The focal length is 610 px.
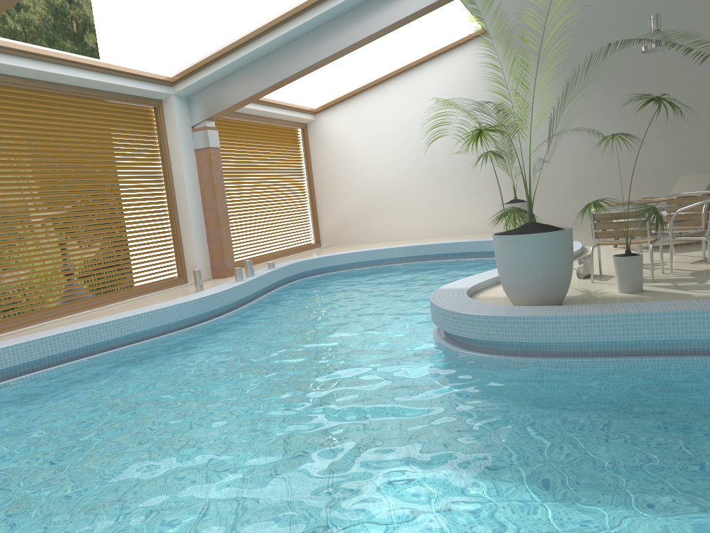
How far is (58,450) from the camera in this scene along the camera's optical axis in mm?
3833

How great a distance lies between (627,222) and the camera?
5910 millimetres

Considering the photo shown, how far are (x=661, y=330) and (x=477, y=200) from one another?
376 inches

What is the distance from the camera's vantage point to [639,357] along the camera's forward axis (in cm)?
436

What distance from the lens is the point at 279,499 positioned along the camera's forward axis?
113 inches

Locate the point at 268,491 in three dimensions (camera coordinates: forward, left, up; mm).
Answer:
(2956, 415, -1078)

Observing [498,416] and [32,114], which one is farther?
[32,114]

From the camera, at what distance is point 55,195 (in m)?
8.22

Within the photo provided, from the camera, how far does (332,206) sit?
14.9m

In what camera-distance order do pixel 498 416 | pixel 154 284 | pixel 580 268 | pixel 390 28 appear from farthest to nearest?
pixel 154 284, pixel 390 28, pixel 580 268, pixel 498 416

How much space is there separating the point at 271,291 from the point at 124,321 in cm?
337

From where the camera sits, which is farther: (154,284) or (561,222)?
(561,222)

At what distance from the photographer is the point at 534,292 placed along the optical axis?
16.6 ft

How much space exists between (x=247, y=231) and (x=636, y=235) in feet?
27.1

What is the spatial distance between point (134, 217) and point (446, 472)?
308 inches

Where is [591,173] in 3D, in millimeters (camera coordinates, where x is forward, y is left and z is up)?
(12688, -4872, 1924)

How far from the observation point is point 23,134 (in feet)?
25.6

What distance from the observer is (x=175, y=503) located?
2937mm

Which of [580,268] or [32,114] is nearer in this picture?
[580,268]

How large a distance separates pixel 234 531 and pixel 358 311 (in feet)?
15.8

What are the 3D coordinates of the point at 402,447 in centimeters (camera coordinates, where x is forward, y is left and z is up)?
(328, -25, -97)

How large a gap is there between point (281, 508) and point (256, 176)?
35.7 feet

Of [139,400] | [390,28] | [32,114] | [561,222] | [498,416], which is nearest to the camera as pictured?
[498,416]
